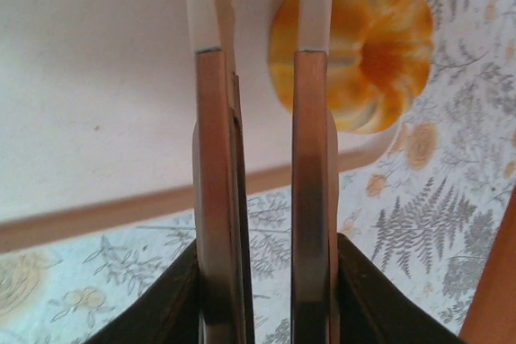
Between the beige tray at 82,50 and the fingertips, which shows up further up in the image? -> The beige tray at 82,50
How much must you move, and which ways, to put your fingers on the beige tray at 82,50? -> Left by 7.6 centimetres; up by 3.8 centimetres; forward by 7.1 centimetres
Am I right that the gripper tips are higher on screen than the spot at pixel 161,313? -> Yes
